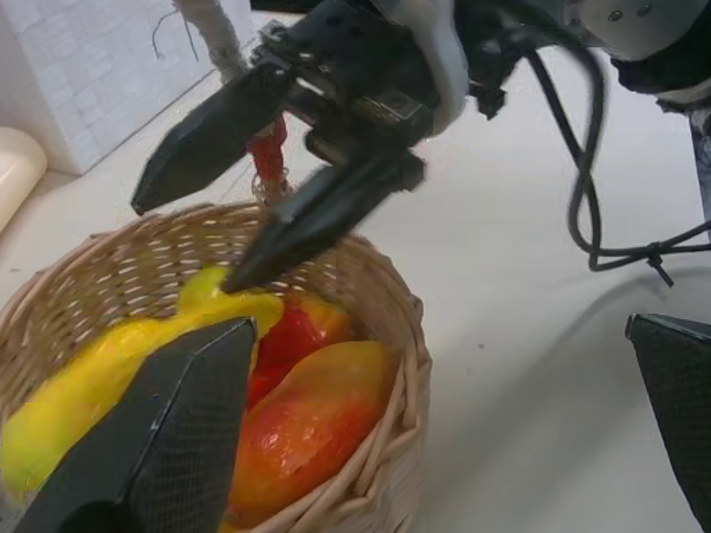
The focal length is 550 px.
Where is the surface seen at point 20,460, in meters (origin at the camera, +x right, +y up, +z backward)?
(-0.139, -0.081, -0.227)

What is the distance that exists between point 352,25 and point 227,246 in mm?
177

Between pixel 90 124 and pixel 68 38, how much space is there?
7.9 centimetres

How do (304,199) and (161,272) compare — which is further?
(161,272)

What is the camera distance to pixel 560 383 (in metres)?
0.328

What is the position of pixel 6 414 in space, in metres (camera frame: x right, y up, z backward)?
(-0.159, -0.067, -0.250)

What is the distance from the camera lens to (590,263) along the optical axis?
1.299 ft

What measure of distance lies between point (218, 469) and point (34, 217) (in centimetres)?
51.0

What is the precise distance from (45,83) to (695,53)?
1.621ft

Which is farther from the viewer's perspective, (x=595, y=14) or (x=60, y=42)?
(x=60, y=42)

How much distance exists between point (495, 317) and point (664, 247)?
141 millimetres

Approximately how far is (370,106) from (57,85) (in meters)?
0.428

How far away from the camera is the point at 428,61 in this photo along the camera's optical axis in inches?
7.16

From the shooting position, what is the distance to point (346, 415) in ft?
0.718

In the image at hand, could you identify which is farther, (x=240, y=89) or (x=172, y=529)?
(x=240, y=89)

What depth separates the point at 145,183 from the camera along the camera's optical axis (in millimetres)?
189

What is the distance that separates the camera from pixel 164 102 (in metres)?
0.606

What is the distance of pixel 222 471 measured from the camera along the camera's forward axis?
81 mm

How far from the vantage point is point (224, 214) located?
1.031ft

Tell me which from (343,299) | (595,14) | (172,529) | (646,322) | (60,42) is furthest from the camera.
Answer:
(60,42)

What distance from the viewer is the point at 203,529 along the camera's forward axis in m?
0.072

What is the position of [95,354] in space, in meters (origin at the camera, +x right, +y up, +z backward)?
(-0.134, -0.046, -0.283)

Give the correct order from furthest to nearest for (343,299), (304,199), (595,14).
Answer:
(343,299), (595,14), (304,199)
